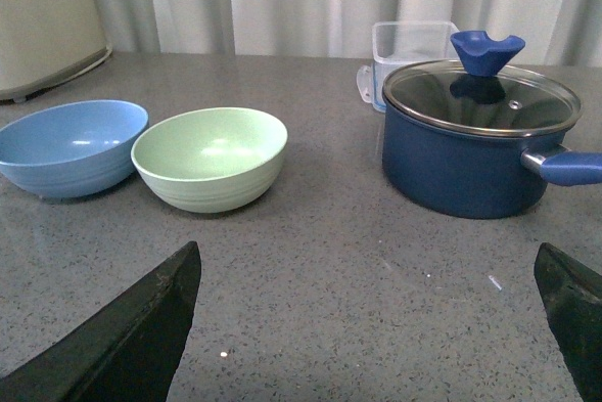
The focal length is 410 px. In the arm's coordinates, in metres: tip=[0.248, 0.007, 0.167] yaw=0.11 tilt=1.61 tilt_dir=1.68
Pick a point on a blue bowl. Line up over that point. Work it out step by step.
Blue bowl: at (67, 150)
Spot straight below the gripper: below the picture
Error right in the picture: about -0.288 m
Error up in the picture: about 0.305 m
Picture right, in the arm's axes = (cos(yaw), sin(yaw)) = (cos(0.11), sin(0.11)) = (0.994, 0.110)
Picture up, in the arm's axes = (-sin(yaw), cos(yaw)) = (-0.110, 0.994)
Move = error right * picture right + error up * picture up = -0.288 * (0.994, 0.110) + 0.305 * (-0.110, 0.994) = (-0.320, 0.271) m
New position = tip + move = (0.248, 0.007) + (-0.320, 0.271) = (-0.072, 0.278) m
Distance to move = sqrt((-0.320)^2 + 0.271^2) = 0.419 m
Lined up already (within 0.02 m)? 0.419 >= 0.02, so no
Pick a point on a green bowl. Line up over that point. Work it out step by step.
Green bowl: at (209, 161)
Spot straight below the gripper: below the picture
Error right in the picture: about -0.134 m
Error up in the picture: about 0.295 m
Picture right, in the arm's axes = (cos(yaw), sin(yaw)) = (cos(0.11), sin(0.11)) = (0.994, 0.110)
Picture up, in the arm's axes = (-sin(yaw), cos(yaw)) = (-0.110, 0.994)
Move = error right * picture right + error up * picture up = -0.134 * (0.994, 0.110) + 0.295 * (-0.110, 0.994) = (-0.166, 0.278) m
New position = tip + move = (0.248, 0.007) + (-0.166, 0.278) = (0.082, 0.285) m
Distance to move = sqrt((-0.166)^2 + 0.278^2) = 0.324 m
Lined up already (within 0.02 m)? 0.324 >= 0.02, so no
